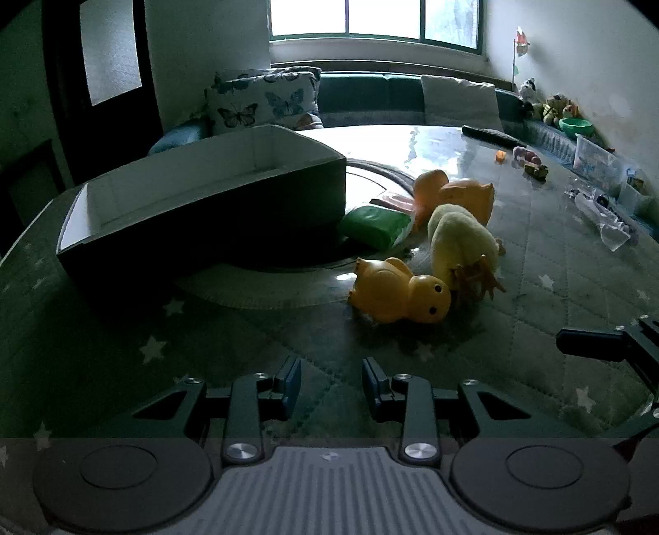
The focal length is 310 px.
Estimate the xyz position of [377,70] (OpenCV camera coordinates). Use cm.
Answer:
(34.2, -163.7, 183.7)

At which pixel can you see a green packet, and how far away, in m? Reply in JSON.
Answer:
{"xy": [375, 226], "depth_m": 0.262}

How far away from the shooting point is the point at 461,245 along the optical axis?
7.67 inches

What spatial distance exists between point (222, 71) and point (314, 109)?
2.022ft

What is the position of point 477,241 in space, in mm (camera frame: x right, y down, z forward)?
(100, -35, 193)

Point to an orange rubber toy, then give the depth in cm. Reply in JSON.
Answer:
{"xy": [457, 195], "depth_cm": 28.0}

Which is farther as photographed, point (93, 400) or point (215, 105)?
point (215, 105)

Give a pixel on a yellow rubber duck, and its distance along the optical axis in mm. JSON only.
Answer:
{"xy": [398, 291], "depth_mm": 188}

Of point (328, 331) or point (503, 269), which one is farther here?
point (503, 269)

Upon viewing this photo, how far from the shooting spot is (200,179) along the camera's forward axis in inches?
15.04

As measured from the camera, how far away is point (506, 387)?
0.17 m

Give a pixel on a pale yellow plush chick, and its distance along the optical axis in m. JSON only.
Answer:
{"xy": [459, 242], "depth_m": 0.195}

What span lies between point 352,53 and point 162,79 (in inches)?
58.52

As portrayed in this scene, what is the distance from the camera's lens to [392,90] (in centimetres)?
162.7

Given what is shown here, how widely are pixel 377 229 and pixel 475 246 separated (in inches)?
3.62

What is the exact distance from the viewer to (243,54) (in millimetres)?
1423

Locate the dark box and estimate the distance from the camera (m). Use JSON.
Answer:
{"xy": [206, 205], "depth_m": 0.226}

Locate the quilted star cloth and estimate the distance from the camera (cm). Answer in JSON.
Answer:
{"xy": [536, 254], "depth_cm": 27.0}

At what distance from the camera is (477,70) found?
208.6cm

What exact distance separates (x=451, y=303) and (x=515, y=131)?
2329 mm

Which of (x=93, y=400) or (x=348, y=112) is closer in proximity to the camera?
(x=93, y=400)

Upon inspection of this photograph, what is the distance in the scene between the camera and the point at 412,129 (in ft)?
1.98

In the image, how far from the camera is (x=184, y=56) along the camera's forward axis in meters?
1.33
